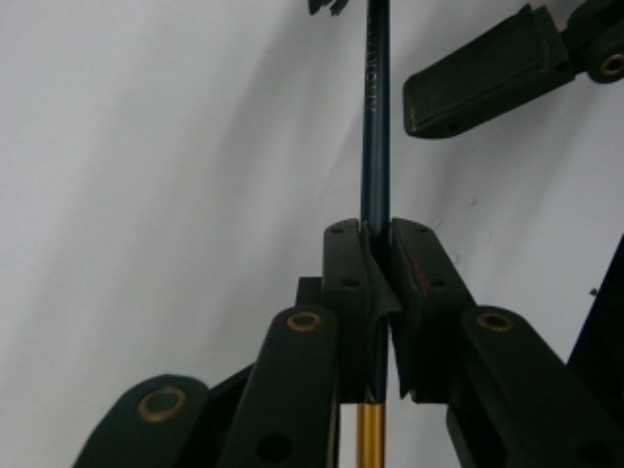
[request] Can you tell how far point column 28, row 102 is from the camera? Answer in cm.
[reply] Approx. 16.3 centimetres
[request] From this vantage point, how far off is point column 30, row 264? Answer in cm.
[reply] Approx. 16.6 centimetres
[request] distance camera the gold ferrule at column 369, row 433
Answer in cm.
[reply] Approx. 8.7 centimetres
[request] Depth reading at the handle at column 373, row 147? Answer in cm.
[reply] Approx. 9.0 centimetres
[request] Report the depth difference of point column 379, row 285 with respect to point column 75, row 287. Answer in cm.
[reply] Approx. -8.0 centimetres
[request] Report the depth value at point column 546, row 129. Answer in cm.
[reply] Approx. 15.2 centimetres
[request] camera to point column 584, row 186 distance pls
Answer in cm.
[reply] Approx. 15.2 centimetres
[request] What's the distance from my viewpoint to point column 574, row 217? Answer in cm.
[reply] Approx. 15.3 centimetres
